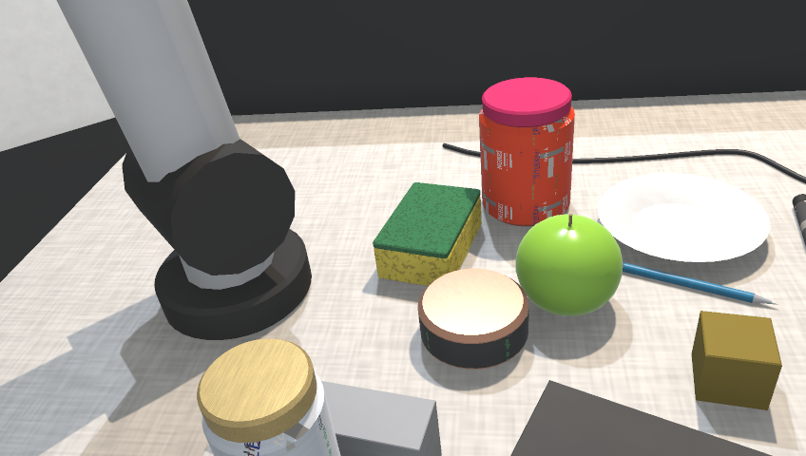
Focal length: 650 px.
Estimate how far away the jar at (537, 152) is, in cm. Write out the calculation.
Actual span ≈ 8.4 cm
Edges: (480, 152), (572, 152)
Span in the image = 572 - 480 = 92 px
Depth = focal length · actual span / span in the image = 650 · 8.4 / 92 = 59.3 cm
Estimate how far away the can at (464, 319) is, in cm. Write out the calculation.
Actual span ≈ 8.0 cm
Edges: (419, 319), (527, 319)
Span in the image = 527 - 419 = 108 px
Depth = focal length · actual span / span in the image = 650 · 8.0 / 108 = 48.1 cm
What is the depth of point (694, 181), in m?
0.635
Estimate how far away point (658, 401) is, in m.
0.446
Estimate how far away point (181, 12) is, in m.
0.434
